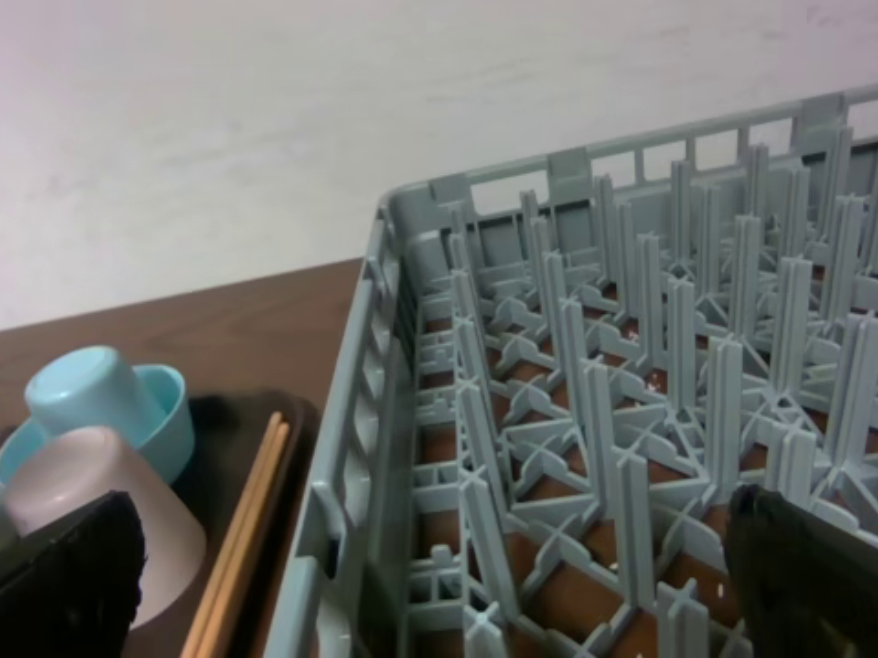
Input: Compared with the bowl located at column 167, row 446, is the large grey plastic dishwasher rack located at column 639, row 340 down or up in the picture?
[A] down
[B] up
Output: B
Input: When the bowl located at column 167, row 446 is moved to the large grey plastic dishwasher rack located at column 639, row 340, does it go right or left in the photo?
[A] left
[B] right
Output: B
